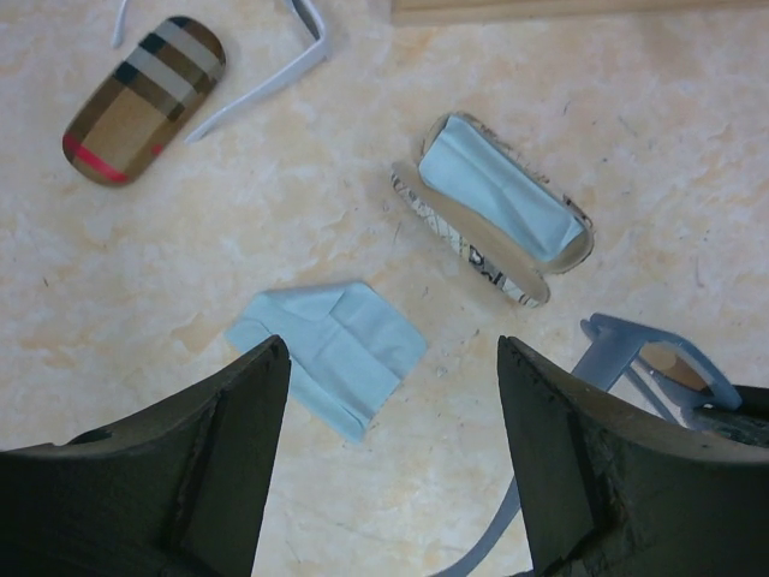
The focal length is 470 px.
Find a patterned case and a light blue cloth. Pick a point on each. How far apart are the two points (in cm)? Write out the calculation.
Patterned case: pixel (142, 105), depth ≈ 37.2 cm
Light blue cloth: pixel (353, 348), depth ≈ 38.1 cm
Difference in the image plane ≈ 25.8 cm
Depth difference = 38.1 - 37.2 = 0.9 cm
Straight-line distance = √(difference in the image plane² + depth difference²) = √(25.8² + 0.9²) = 25.8 cm
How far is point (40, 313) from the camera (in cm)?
38.3
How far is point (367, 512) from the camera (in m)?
0.36
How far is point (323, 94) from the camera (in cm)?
41.3
